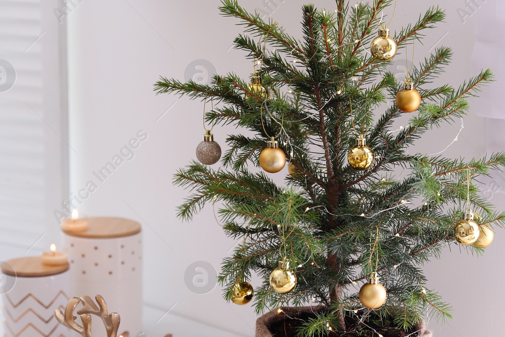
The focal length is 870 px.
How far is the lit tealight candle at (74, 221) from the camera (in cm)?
137.7
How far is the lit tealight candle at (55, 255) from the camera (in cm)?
131.4
